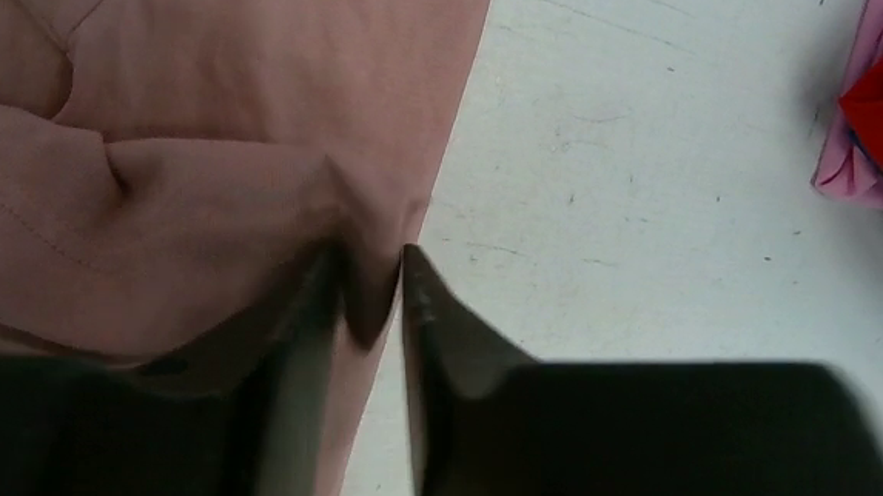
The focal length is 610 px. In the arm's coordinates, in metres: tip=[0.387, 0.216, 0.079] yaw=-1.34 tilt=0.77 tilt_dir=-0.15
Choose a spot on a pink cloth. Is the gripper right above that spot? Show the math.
Pink cloth: pixel (846, 176)
Where the gripper would land: (347, 240)
Offset right in the image: about 0.261 m
Offset up in the image: about 0.000 m
Image right, in the arm's axes = (cos(yaw), sin(yaw)) = (cos(-1.34), sin(-1.34)) = (0.229, -0.973)
Image up, in the arm's axes = (-sin(yaw), cos(yaw)) = (0.973, 0.229)
Move = offset right * image right + offset up * image up = 0.261 * (0.229, -0.973) + 0.000 * (0.973, 0.229) = (0.060, -0.254) m
Target = tip + move = (0.387, 0.216) + (0.060, -0.254) = (0.447, -0.038) m
Length of the move = sqrt(0.060^2 + (-0.254)^2) = 0.261 m
Lined up (within 0.02 m)? 0.261 >= 0.02, so no
